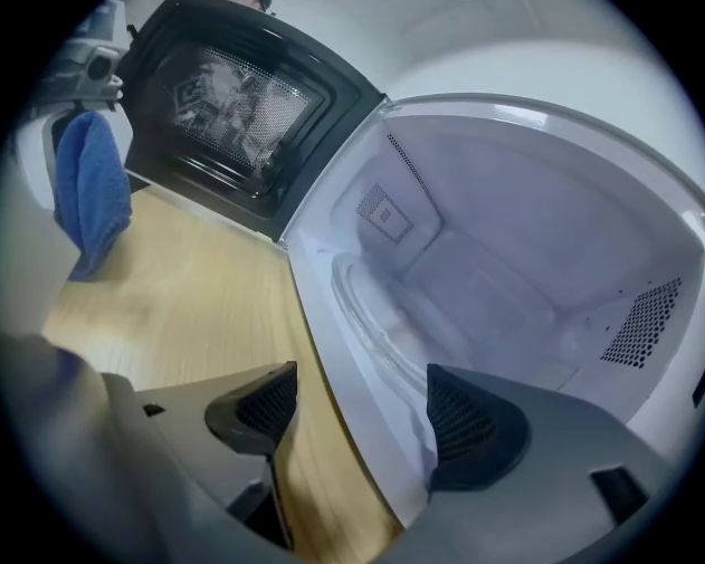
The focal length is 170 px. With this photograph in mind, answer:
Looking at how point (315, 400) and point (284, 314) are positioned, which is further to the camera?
point (284, 314)

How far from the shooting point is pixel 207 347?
0.085m

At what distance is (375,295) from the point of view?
0.647ft

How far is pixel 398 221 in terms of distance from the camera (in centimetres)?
31.4

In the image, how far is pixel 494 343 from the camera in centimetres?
23.6

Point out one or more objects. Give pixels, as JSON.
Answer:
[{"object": "open white microwave", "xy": [532, 198]}, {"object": "round clear glass turntable plate", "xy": [374, 318]}]

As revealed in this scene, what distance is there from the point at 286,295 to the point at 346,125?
0.213 m

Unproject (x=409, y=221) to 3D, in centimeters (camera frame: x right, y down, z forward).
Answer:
(11.6, -12.3, 32.3)

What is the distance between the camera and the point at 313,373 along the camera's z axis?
0.125 m

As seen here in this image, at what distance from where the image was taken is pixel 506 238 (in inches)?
8.19

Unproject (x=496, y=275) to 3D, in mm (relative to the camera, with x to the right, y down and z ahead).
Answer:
(268, -12, 257)

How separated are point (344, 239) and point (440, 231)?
0.229 meters

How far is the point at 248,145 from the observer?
0.494ft

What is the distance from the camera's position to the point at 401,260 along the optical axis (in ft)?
1.233

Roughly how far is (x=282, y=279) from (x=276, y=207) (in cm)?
9.7

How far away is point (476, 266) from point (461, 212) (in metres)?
0.109

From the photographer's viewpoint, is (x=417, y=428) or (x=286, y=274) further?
(x=286, y=274)
